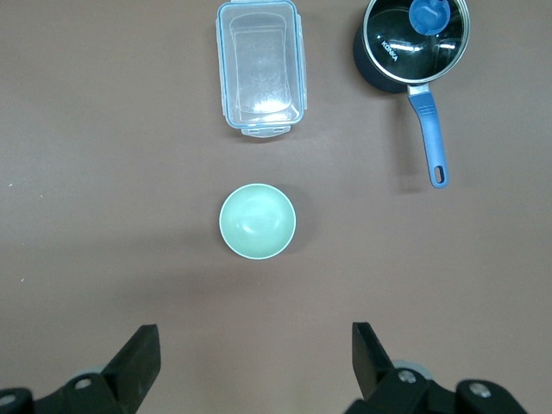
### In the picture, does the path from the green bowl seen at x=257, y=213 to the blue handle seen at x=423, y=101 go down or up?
Up.

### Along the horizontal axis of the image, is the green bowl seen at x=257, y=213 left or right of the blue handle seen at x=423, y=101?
Left.

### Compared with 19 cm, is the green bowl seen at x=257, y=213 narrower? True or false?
True.

